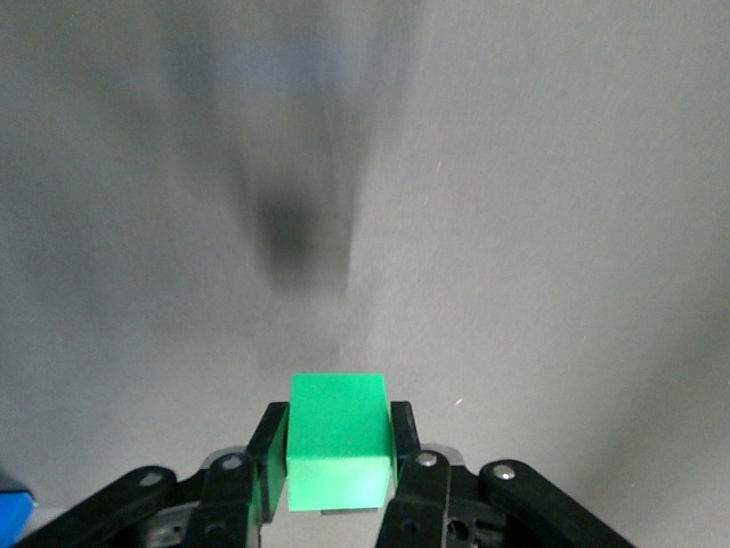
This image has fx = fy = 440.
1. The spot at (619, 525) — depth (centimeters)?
It's roughly 37.4 cm from the lens.
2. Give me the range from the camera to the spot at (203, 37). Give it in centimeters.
Roughly 15.0 cm from the viewpoint.
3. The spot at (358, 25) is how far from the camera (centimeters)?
The depth is 15.1 cm.
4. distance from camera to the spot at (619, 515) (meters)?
Depth: 0.365 m.
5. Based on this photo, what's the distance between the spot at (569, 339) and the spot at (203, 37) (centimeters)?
22.4 cm or so.
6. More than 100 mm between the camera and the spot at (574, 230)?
Yep.
